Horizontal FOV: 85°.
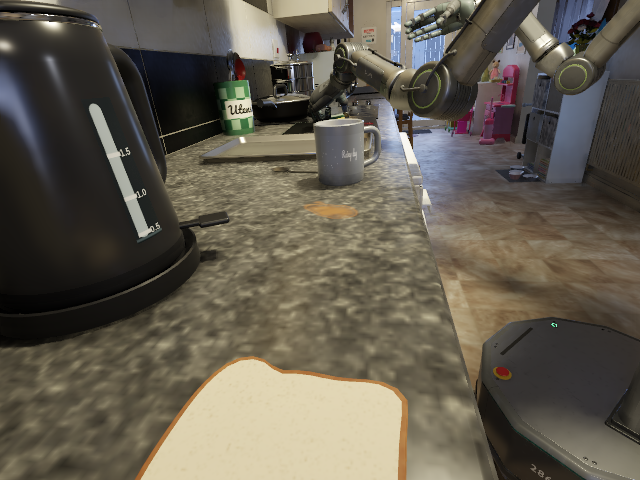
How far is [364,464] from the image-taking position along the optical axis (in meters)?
0.149

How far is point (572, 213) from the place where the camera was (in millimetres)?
2587

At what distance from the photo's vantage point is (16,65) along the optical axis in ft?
0.710

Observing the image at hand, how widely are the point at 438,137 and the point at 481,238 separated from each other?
3862 millimetres

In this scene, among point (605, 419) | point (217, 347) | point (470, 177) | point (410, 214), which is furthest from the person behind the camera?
point (470, 177)

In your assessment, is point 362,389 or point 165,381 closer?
point 362,389

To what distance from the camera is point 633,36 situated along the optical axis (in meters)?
2.598

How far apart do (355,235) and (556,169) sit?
11.668 ft

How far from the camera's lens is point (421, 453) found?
0.164 m

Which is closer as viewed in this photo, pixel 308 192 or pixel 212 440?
pixel 212 440

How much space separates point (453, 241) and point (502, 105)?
346.5cm

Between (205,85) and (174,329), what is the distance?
1.062 meters

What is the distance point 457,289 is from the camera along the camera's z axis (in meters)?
1.821

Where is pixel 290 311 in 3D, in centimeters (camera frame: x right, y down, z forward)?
(-2.3, 5.6, 27.1)

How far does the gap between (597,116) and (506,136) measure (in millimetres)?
2123

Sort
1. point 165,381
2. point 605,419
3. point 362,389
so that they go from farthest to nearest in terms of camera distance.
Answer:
point 605,419 → point 165,381 → point 362,389

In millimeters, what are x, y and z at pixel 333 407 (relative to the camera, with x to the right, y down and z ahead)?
(7, 84, 175)

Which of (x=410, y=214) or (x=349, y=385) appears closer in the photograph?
(x=349, y=385)

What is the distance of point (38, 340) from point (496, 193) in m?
3.384

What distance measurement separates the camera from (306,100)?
1.368m

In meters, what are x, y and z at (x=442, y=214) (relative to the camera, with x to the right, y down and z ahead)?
(0.969, -0.202, 2.750)

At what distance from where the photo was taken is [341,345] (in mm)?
233

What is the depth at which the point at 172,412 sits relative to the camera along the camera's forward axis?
195 millimetres
